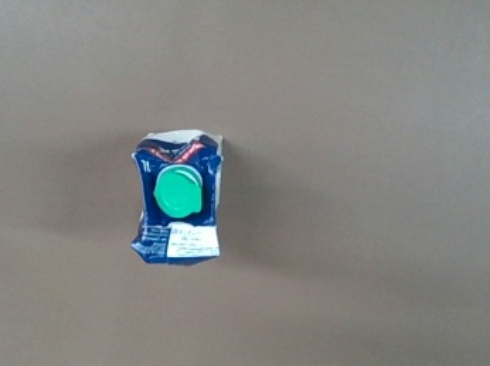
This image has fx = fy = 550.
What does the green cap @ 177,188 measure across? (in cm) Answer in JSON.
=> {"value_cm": 3.1}
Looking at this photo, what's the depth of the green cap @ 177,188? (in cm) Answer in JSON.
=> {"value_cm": 35.5}
